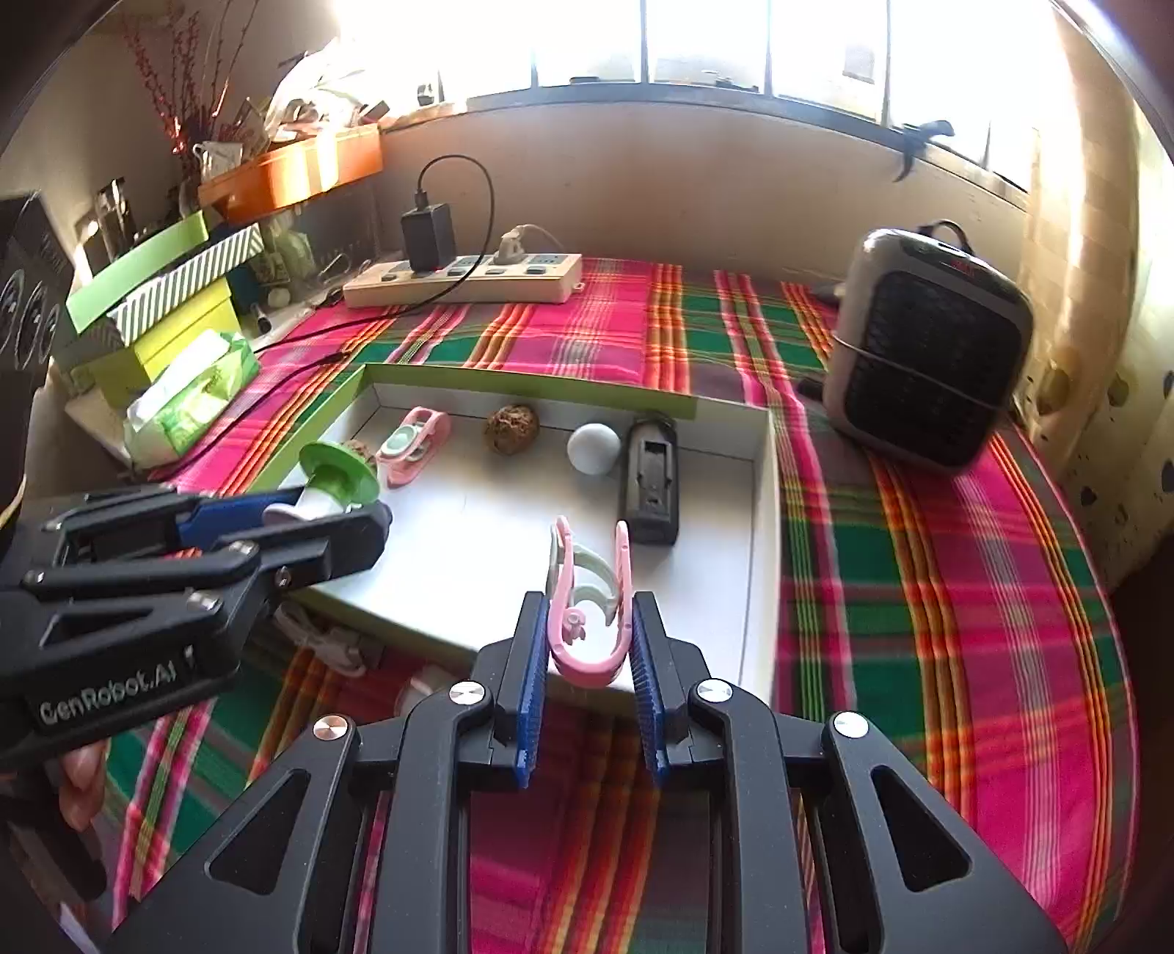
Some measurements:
<question>In a depth map from this camera where larger values mean farther, would the pink clip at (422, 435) have a larger value than the power strip?
a: no
b: yes</question>
<answer>a: no</answer>
<question>If the camera moved only as far as the pink clip is away, would it still fall short of the power strip?
a: yes
b: no</question>
<answer>a: yes</answer>
<question>With y measured upward from the image's bottom edge, which of the power strip or the pink clip comes first when sorting by y descending?
a: the pink clip
b: the power strip</question>
<answer>b: the power strip</answer>
<question>If a gradient fades the image to black at its top edge, which of the egg at (593, 448) or the power strip would be dimmed more?
a: the power strip
b: the egg</question>
<answer>a: the power strip</answer>
